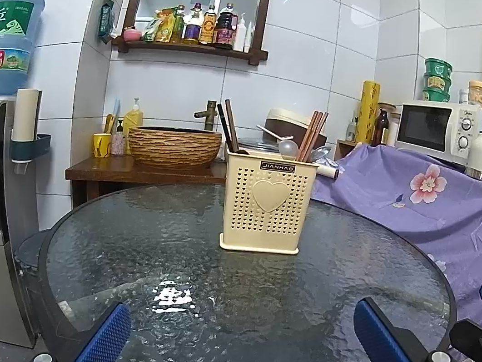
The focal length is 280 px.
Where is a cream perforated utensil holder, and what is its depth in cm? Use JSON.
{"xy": [267, 189], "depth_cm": 42.4}
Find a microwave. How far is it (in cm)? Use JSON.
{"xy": [439, 129], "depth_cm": 89.0}
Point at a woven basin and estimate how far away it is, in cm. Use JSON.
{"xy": [153, 146], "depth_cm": 93.6}
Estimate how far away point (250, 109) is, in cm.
136.3
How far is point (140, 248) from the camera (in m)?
0.418
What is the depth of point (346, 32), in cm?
128.0
